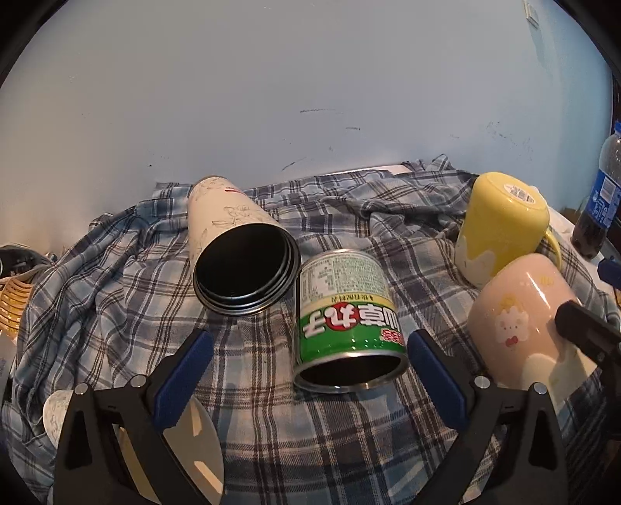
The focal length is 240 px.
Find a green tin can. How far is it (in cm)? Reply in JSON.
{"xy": [348, 342], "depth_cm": 10.2}
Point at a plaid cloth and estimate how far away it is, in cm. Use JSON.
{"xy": [117, 305], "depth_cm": 19.3}
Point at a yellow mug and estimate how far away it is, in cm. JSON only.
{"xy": [505, 225], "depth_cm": 13.8}
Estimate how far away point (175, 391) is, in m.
0.07
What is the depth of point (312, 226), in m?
0.26
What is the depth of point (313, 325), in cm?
11.7
